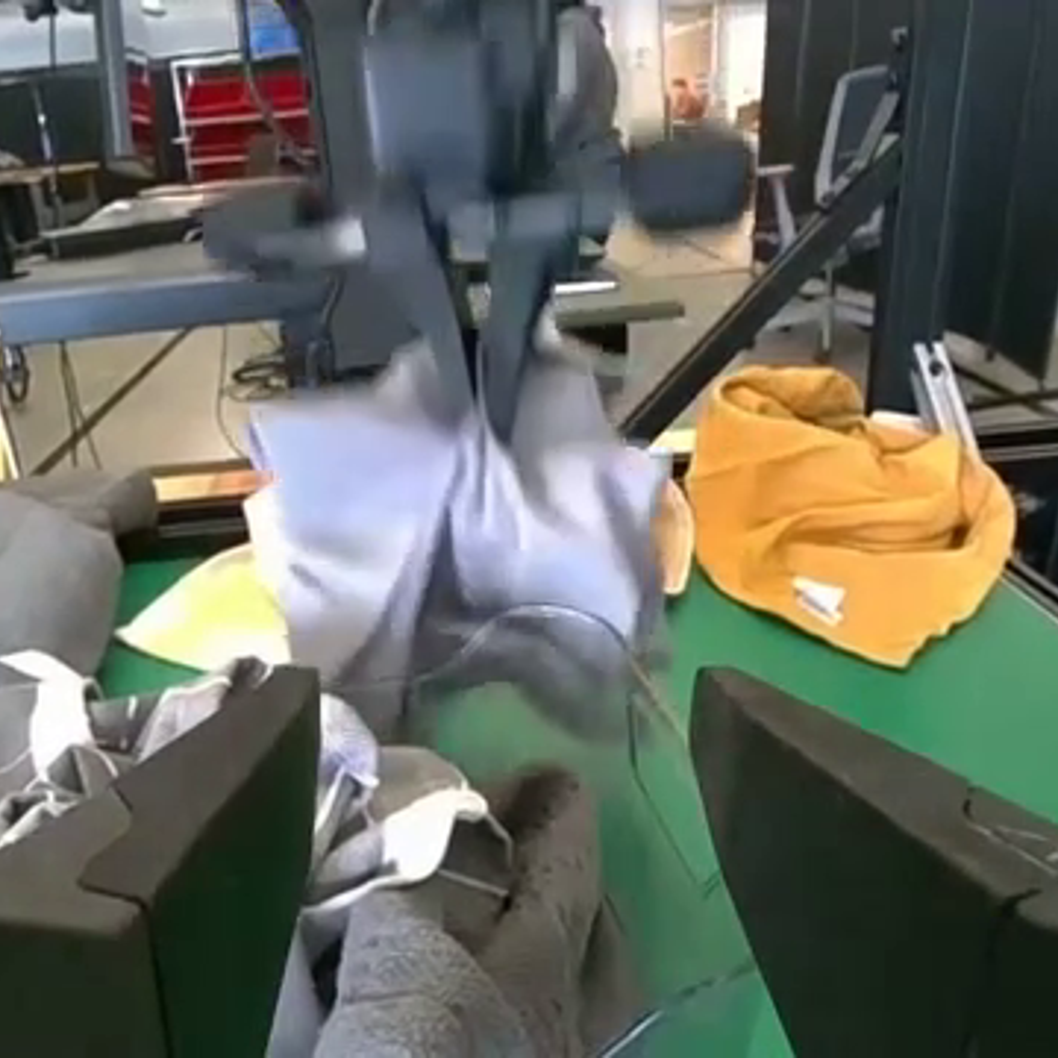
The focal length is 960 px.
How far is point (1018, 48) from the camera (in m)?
3.130
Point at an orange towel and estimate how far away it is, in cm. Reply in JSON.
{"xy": [856, 518], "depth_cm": 55.3}
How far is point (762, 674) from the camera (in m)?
0.474
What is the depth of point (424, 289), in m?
0.305
